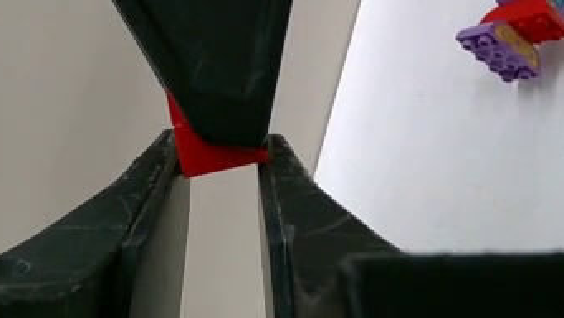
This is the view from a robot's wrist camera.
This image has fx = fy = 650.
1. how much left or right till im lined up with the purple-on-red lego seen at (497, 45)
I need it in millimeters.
right: 194
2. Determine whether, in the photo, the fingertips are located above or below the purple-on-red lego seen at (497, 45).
below
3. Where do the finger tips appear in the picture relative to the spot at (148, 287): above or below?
above
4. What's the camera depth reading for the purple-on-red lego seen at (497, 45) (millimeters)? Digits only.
482
